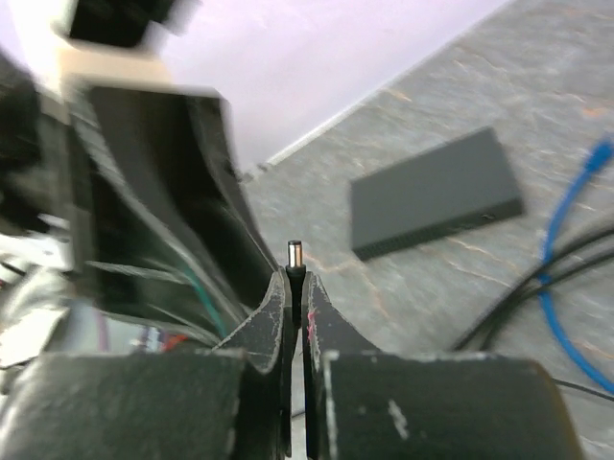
Please determine how far apart the switch at x=436, y=196 and the plug at x=602, y=149 are. Roughly is fine. 13 centimetres
wondering how long the switch at x=436, y=196 is
Roughly is fine. 16 centimetres
